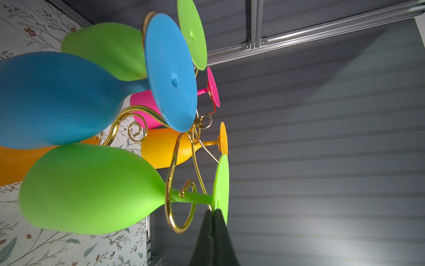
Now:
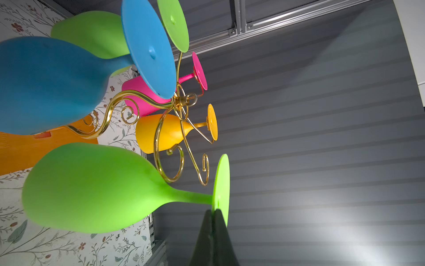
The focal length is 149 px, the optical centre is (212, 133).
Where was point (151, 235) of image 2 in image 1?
[148, 251]
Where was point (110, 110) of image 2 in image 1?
[116, 125]
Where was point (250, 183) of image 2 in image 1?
[257, 204]
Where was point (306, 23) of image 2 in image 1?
[323, 41]
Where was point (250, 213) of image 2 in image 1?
[255, 237]
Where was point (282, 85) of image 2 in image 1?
[295, 103]
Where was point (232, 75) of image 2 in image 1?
[243, 89]
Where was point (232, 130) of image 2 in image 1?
[240, 146]
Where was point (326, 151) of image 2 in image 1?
[341, 177]
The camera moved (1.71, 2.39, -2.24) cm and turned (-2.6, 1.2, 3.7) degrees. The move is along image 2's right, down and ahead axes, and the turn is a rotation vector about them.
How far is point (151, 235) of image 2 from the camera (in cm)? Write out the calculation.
In image 1: (148, 251)
Lens distortion: small, but non-square pixels can throw off triangulation
Depth ~ 59.4 cm
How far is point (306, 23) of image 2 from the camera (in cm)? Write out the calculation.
In image 1: (323, 41)
Lens distortion: small, but non-square pixels can throw off triangulation
Depth ~ 53.2 cm
